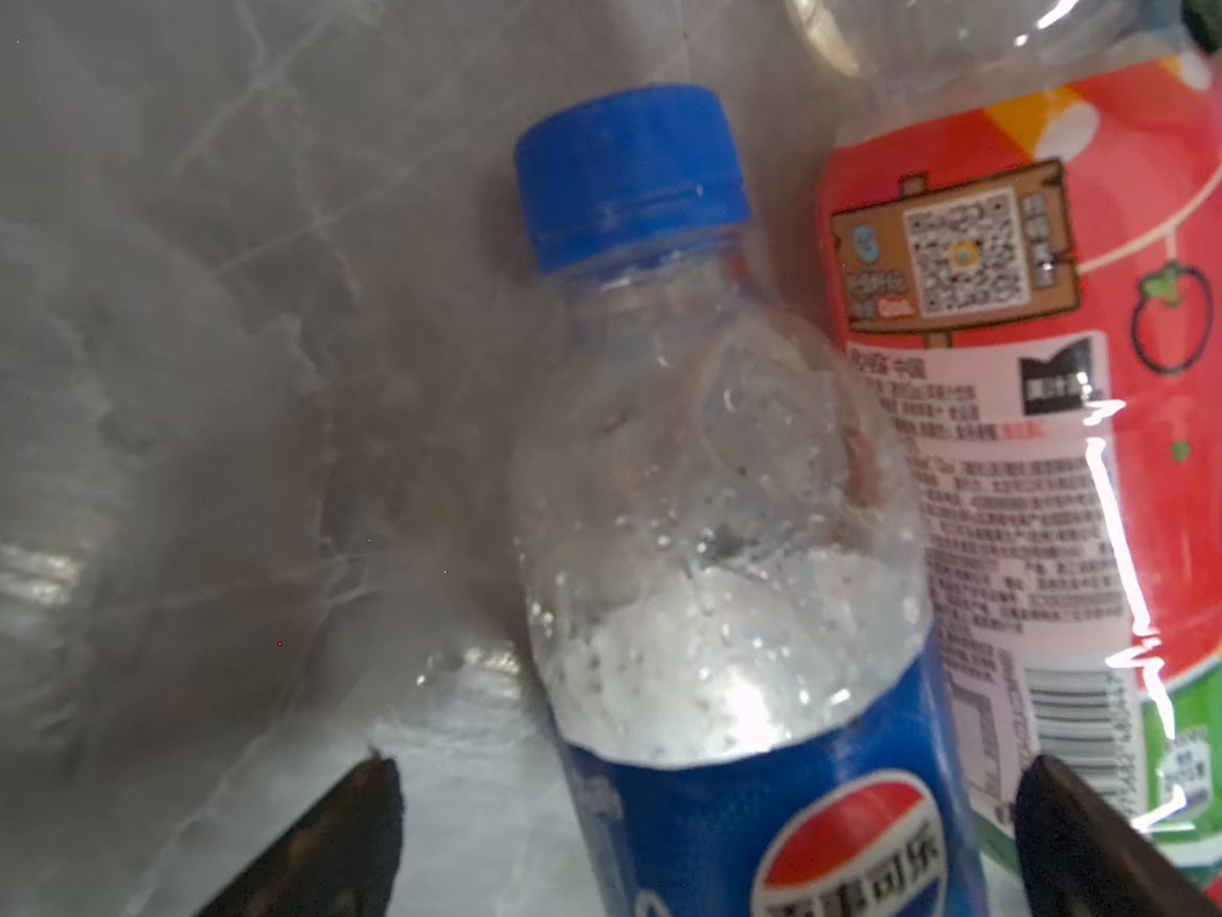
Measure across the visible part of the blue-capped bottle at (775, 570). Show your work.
True span ≈ 5.1 cm
Endpoints: (529, 619), (922, 542)
Span in the image = √((922 − 529)² + (619 − 542)²) = 400 px
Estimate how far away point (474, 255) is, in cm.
10.9
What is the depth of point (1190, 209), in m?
0.087
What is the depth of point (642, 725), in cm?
8.0
